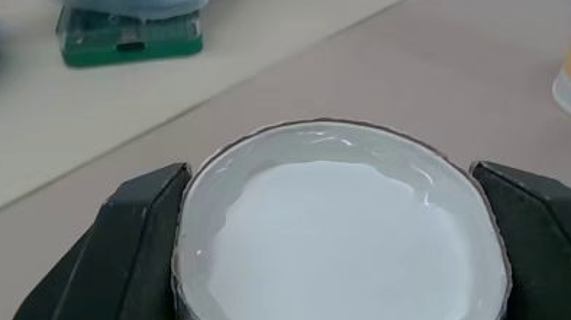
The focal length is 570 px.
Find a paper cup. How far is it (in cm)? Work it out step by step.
Pixel: (342, 283)
Endpoints: (177, 300), (503, 310)
Apparent span = √((503 − 177)² + (310 − 300)²) = 326 px
True span ≈ 4.5 cm
Depth = focal length × true span / apparent span = 570 × 4.5 / 326 = 7.9 cm
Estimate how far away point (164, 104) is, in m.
0.383
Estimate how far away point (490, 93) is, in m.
0.378
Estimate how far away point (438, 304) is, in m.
0.080
